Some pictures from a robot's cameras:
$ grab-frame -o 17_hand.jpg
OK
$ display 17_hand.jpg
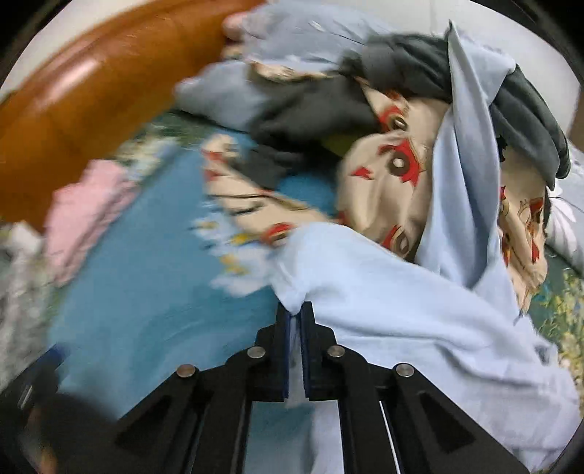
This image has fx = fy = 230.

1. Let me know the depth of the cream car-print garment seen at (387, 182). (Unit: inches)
7.6 in.
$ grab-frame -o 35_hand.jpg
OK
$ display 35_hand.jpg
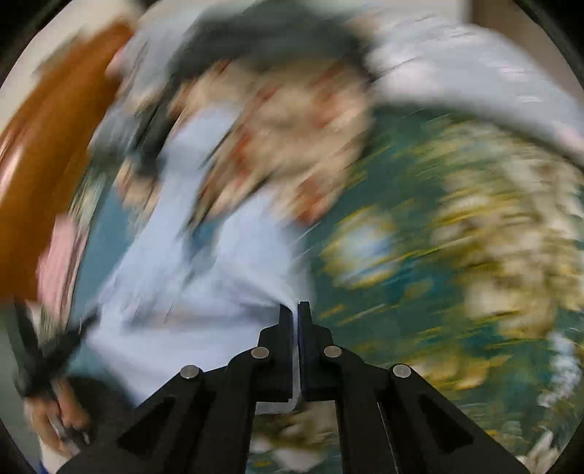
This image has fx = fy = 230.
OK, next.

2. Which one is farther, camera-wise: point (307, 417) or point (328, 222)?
Point (328, 222).
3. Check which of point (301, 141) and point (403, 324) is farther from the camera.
Point (301, 141).
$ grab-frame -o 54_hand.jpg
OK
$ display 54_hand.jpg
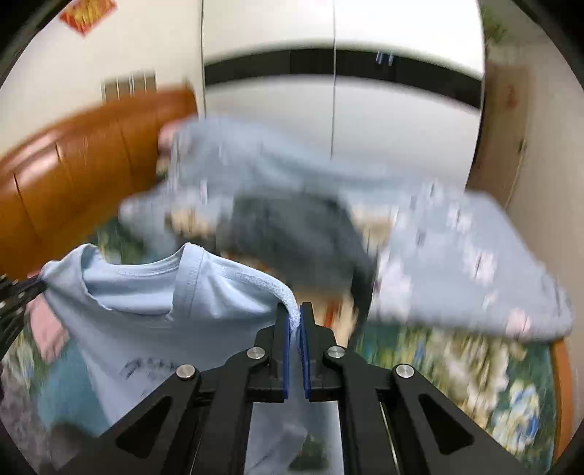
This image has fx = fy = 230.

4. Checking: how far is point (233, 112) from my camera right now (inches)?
59.6 in.
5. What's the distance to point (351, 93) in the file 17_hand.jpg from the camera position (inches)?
8.9 in.
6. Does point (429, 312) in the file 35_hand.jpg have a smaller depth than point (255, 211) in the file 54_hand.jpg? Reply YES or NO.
YES.
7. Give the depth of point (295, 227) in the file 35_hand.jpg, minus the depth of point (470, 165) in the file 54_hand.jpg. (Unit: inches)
-34.5 in.
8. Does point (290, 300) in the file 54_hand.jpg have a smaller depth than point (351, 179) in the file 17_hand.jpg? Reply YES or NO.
YES.
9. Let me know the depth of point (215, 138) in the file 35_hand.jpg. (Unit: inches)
11.0 in.
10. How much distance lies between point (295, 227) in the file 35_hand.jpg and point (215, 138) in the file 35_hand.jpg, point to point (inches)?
7.0 in.
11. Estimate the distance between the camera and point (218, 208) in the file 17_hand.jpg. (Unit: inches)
13.3 in.
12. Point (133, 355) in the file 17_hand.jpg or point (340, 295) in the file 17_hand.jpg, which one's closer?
Point (340, 295) in the file 17_hand.jpg.
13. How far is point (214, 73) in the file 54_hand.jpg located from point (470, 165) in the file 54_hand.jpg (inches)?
83.4 in.
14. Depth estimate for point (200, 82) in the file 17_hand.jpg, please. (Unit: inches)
17.8 in.
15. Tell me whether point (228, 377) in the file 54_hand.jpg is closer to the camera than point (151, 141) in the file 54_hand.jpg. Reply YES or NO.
YES.
